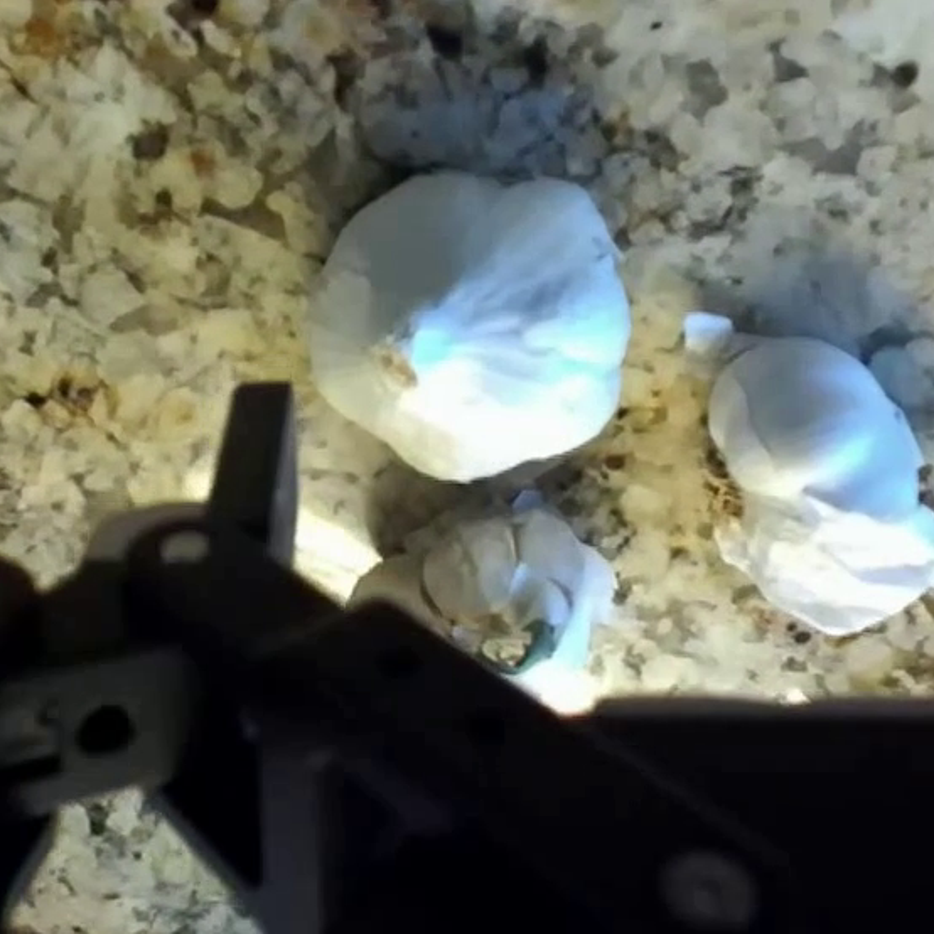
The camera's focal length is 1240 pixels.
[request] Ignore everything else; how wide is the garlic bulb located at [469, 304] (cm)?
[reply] 6.0 cm
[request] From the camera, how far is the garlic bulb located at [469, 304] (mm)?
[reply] 216 mm
